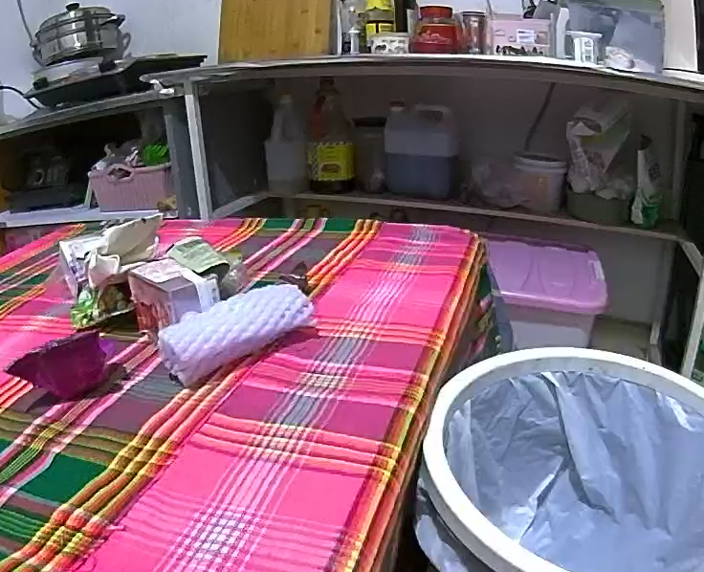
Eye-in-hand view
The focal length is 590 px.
Q: Camera distance of the pink lidded box near (544,280)?
A. 106.4 cm
B. 222.0 cm
A: A.
Q: What's the distance to the white bin near (605,478) from the camera position?
A. 42.3 cm
B. 85.8 cm
C. 173.8 cm
A: A.
Q: How far does the camera sit from the surface at (425,216)?
A. 143.0 cm
B. 95.3 cm
C. 63.5 cm
D. 214.6 cm
A: A.
Q: Looking at this photo, what's the depth of the surface at (262,88)?
A. 1368.6 cm
B. 651.7 cm
C. 310.3 cm
D. 147.8 cm
A: D.
Q: How much further away from here is the surface at (539,46) than the surface at (638,517)?
A. 172.1 cm
B. 39.5 cm
C. 82.4 cm
D. 359.3 cm
A: C.
Q: Could you tell me how far apart the white bin near (605,478) and the pink lidded box near (544,280) really are?
A. 67.9 cm
B. 147.8 cm
A: A.
